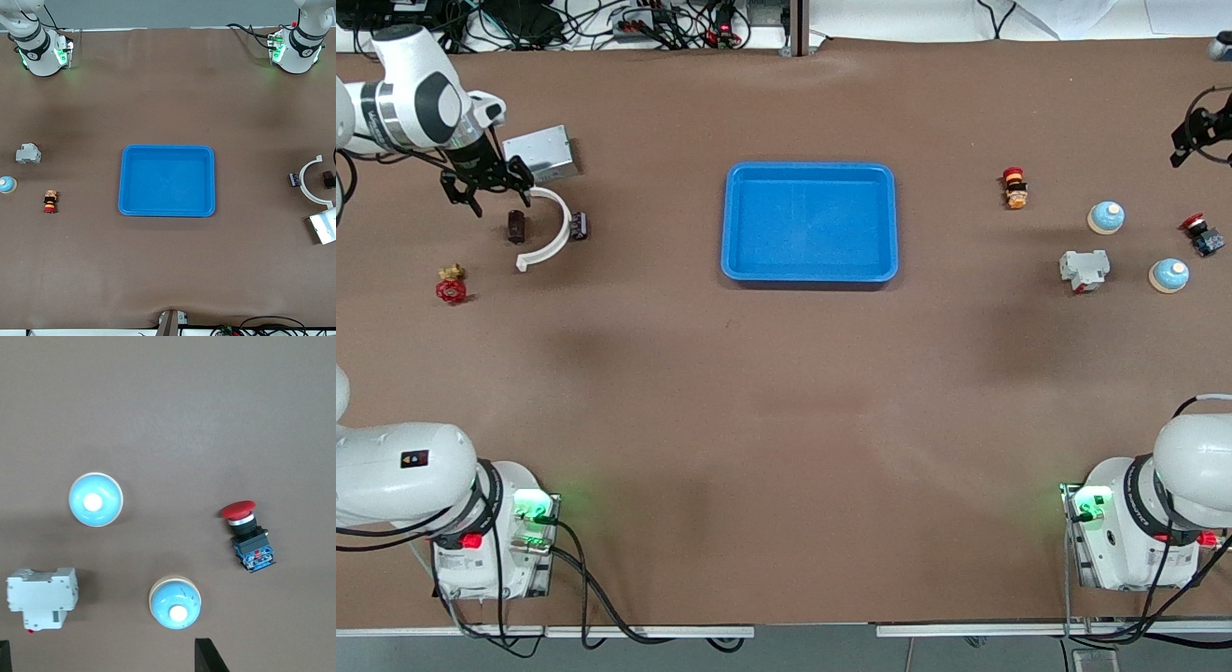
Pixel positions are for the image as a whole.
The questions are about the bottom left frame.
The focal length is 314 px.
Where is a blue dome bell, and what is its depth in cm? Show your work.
Position in the image: (174, 604)
Opposite edges: (148, 602), (201, 602)
Size in the image = 201 - 148 = 53 px
Actual size ≈ 6.2 cm
Distance = focal length * actual size / size in the image = 314 * 6.2 / 53 = 36.7 cm
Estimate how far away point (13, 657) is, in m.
0.420
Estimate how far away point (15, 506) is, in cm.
38.2
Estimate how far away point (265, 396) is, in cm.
35.0
